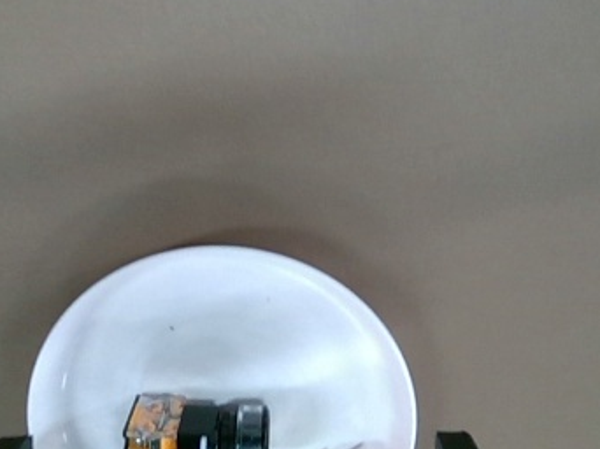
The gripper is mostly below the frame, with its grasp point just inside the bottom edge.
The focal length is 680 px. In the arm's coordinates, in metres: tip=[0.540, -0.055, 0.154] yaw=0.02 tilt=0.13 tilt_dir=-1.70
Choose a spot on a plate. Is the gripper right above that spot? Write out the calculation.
Plate: at (223, 318)
Where the gripper would land: (257, 254)
Error right in the picture ~ -0.018 m
Error up in the picture ~ -0.036 m
Picture right, in the arm's axes = (cos(yaw), sin(yaw)) = (cos(0.02), sin(0.02)) = (1.000, 0.020)
Picture up, in the arm's axes = (-sin(yaw), cos(yaw)) = (-0.020, 1.000)
Move = error right * picture right + error up * picture up = -0.018 * (1.000, 0.020) + (-0.036) * (-0.020, 1.000) = (-0.017, -0.036) m
New position = tip + move = (0.540, -0.055) + (-0.017, -0.036) = (0.523, -0.091) m
Length of the move = sqrt((-0.017)**2 + (-0.036)**2) = 0.040 m
Lined up (within 0.02 m)? 0.040 >= 0.02, so no
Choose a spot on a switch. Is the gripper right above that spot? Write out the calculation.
Switch: at (185, 442)
Where the gripper would land: (257, 254)
Error right in the picture ~ -0.034 m
Error up in the picture ~ -0.082 m
Picture right, in the arm's axes = (cos(yaw), sin(yaw)) = (cos(0.02), sin(0.02)) = (1.000, 0.020)
Picture up, in the arm's axes = (-sin(yaw), cos(yaw)) = (-0.020, 1.000)
Move = error right * picture right + error up * picture up = -0.034 * (1.000, 0.020) + (-0.082) * (-0.020, 1.000) = (-0.032, -0.083) m
New position = tip + move = (0.540, -0.055) + (-0.032, -0.083) = (0.508, -0.138) m
Length of the move = sqrt((-0.032)**2 + (-0.083)**2) = 0.089 m
Lined up (within 0.02 m)? 0.089 >= 0.02, so no
